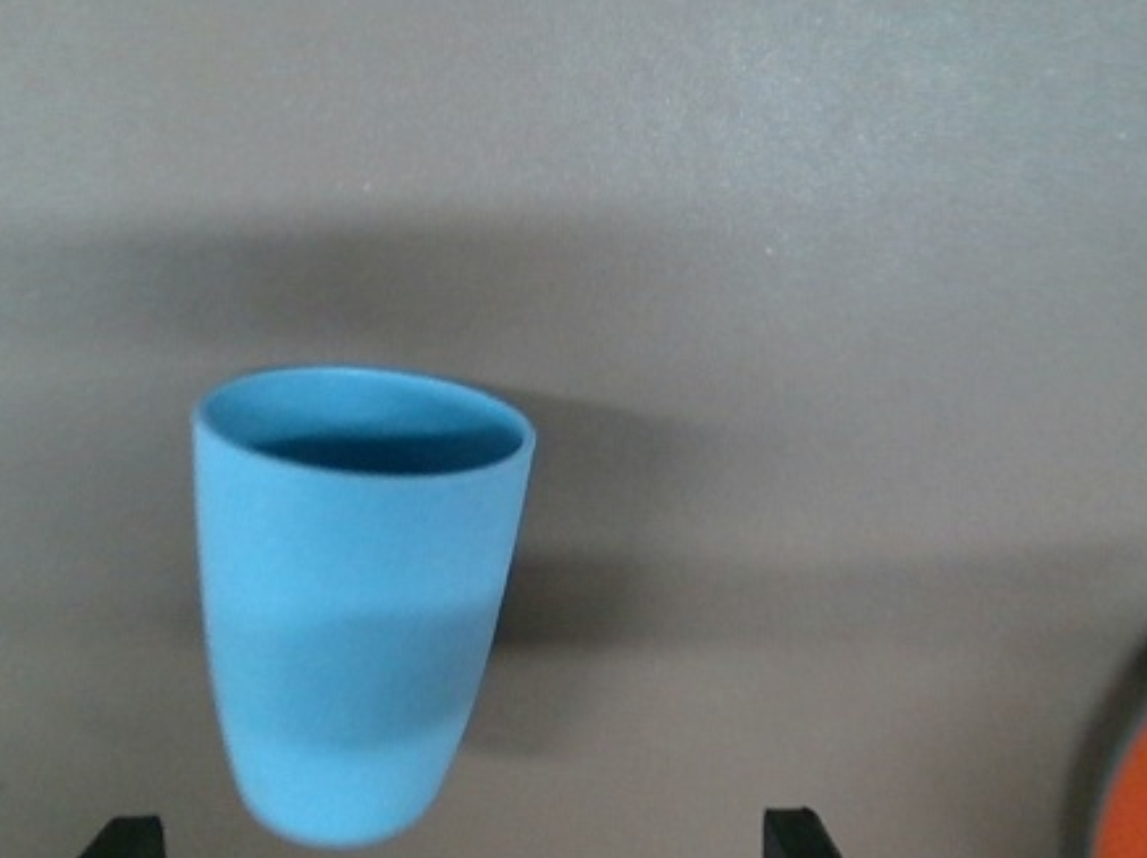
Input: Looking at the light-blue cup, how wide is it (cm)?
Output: about 6.9cm
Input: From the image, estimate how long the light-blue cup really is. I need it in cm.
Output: about 11.9cm
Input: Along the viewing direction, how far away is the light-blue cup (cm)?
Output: about 20.9cm
